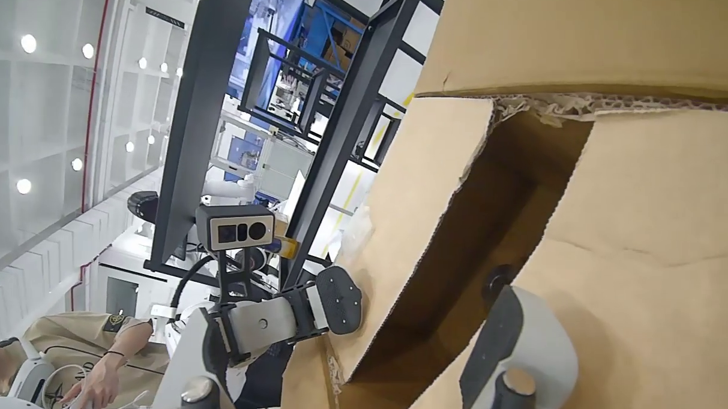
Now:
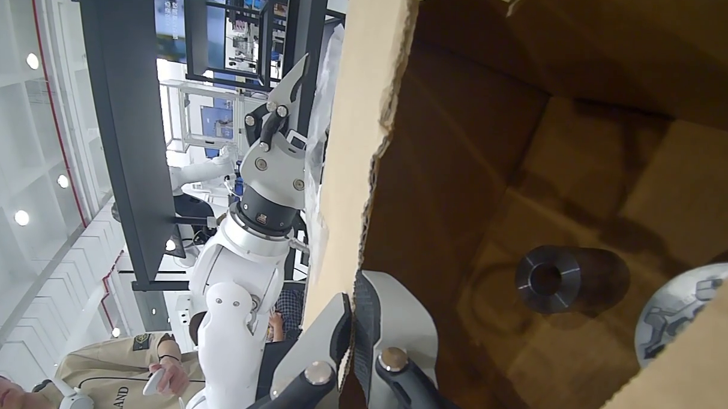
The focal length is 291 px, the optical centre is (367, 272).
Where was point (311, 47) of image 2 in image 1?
[358, 117]
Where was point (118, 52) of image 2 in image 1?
[207, 75]
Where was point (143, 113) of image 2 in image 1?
[206, 125]
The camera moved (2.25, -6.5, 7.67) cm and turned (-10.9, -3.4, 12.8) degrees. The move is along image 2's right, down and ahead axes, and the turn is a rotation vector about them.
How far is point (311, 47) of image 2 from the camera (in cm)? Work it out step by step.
In image 1: (358, 117)
Lens distortion: too large to triangulate
Depth: about 44.3 cm
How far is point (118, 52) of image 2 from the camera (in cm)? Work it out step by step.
In image 1: (207, 75)
Lens distortion: too large to triangulate
Depth: about 44.7 cm
